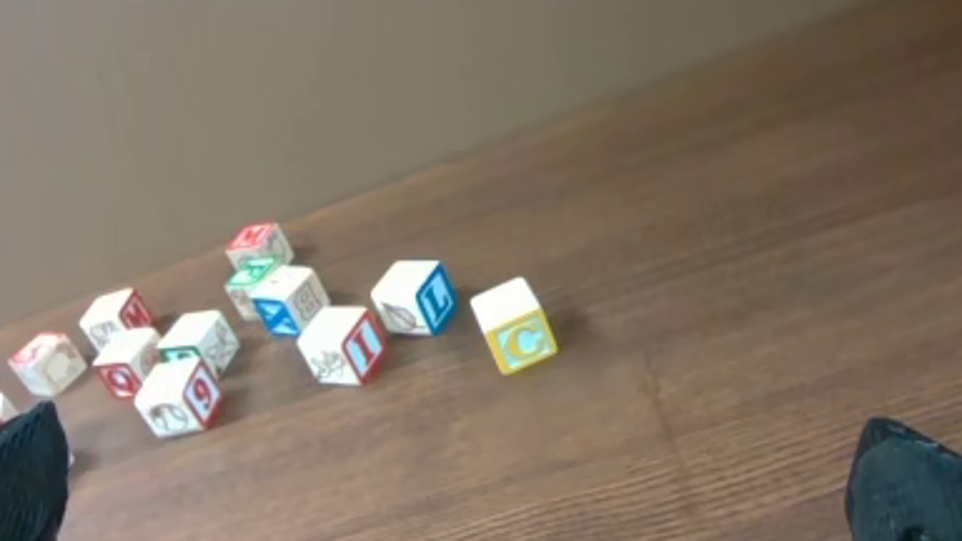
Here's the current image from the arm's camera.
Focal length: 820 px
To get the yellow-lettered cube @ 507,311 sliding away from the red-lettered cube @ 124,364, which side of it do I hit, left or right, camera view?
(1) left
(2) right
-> 1
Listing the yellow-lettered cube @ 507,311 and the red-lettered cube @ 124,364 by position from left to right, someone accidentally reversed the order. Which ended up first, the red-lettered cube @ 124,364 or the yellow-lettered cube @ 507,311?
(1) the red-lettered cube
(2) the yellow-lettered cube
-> 2
